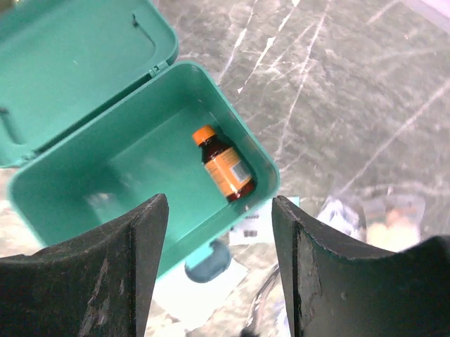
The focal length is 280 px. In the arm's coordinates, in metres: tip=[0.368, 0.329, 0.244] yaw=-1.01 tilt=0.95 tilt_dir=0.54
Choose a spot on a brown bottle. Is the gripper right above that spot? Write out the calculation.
Brown bottle: pixel (230, 173)
Where the gripper would land: (222, 190)
Error right in the image ≈ 0.009 m
Error up in the image ≈ 0.019 m
Image right, in the arm's axes = (cos(yaw), sin(yaw)) = (cos(-1.01), sin(-1.01)) = (0.532, -0.847)
Image up, in the arm's axes = (-sin(yaw), cos(yaw)) = (0.847, 0.532)
Move = error right × image right + error up × image up = 0.009 × (0.532, -0.847) + 0.019 × (0.847, 0.532) = (0.021, 0.002) m
Target = tip + move = (0.368, 0.329) + (0.021, 0.002) = (0.389, 0.331) m
Length of the move = √(0.021² + 0.002²) = 0.021 m
Lined up (within 0.02 m)? 0.021 ≥ 0.02, so no
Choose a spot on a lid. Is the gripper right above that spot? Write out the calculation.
Lid: pixel (205, 133)
Where the gripper would land: (222, 190)
Error right in the image ≈ -0.021 m
Error up in the image ≈ 0.070 m
Image right, in the arm's axes = (cos(yaw), sin(yaw)) = (cos(-1.01), sin(-1.01)) = (0.532, -0.847)
Image up, in the arm's axes = (-sin(yaw), cos(yaw)) = (0.847, 0.532)
Move = error right × image right + error up × image up = -0.021 × (0.532, -0.847) + 0.070 × (0.847, 0.532) = (0.048, 0.055) m
Target = tip + move = (0.368, 0.329) + (0.048, 0.055) = (0.416, 0.384) m
Length of the move = √(0.048² + 0.055²) = 0.073 m
Lined up (within 0.02 m)? 0.073 ≥ 0.02, so no
